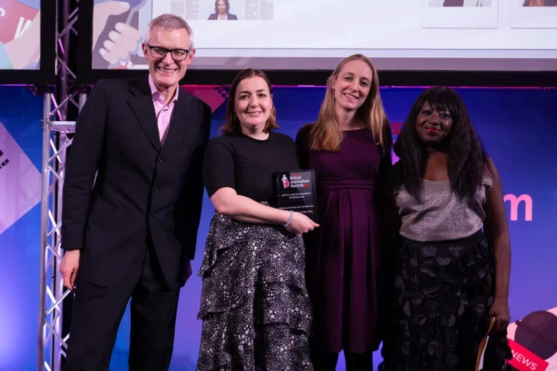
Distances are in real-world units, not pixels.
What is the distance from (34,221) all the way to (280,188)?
2351 mm

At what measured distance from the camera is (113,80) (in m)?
2.02

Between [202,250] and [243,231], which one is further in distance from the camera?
[202,250]

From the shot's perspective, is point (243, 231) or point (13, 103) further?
point (13, 103)

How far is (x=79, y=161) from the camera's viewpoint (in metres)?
1.90

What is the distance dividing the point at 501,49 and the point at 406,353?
1.97m

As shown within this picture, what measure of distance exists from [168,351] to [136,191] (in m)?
0.72

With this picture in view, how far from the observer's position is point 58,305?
313cm

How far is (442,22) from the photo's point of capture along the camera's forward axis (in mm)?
2914

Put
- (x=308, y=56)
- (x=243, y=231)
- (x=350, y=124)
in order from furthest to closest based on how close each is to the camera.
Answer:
(x=308, y=56) → (x=350, y=124) → (x=243, y=231)

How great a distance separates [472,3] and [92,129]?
2327mm

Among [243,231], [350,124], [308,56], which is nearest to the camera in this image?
[243,231]

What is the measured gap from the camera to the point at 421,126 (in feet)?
6.85

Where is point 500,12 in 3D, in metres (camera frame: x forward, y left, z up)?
(2.89, -1.34, 1.05)

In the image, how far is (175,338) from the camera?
3461 mm

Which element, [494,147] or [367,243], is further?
[494,147]

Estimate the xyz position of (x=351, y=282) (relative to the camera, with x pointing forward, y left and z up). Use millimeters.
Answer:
(2043, -310, -413)

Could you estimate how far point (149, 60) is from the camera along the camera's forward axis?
6.67 feet

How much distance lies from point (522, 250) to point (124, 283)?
8.73 ft

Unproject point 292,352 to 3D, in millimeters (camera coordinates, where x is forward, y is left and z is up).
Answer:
(1898, -54, -662)

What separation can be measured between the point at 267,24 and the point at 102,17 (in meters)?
1.04

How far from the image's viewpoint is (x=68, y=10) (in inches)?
126

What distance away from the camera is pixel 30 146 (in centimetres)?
347
